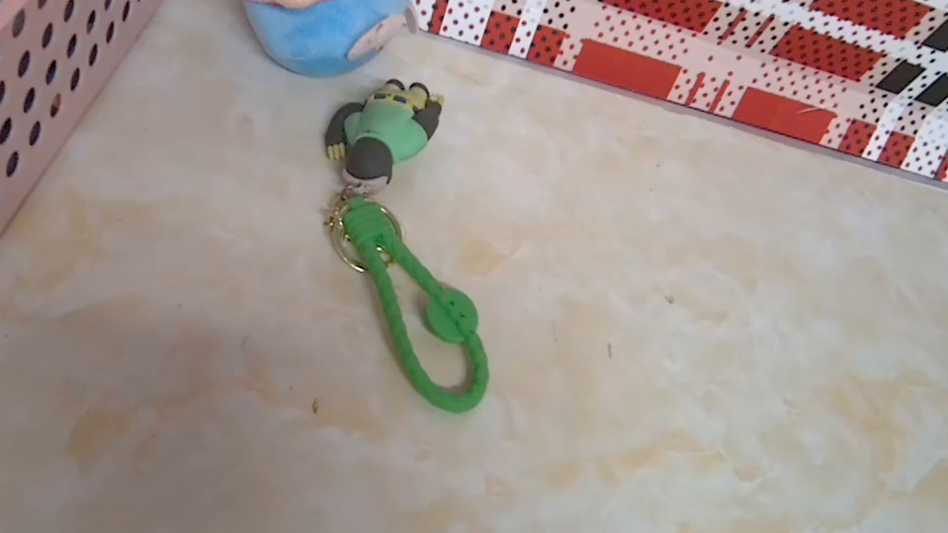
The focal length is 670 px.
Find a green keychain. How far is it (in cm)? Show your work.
Position in the image: (384, 129)
Edge pixels: (371, 94), (425, 398)
Apparent size = √((425 − 371)² + (398 − 94)²) = 309 px
True size ≈ 13.0 cm
Depth = focal length × true size ÷ apparent size = 670 × 13.0 ÷ 309 = 28.2 cm
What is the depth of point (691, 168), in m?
0.374
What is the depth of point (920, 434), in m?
0.311
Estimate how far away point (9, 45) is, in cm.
20.0
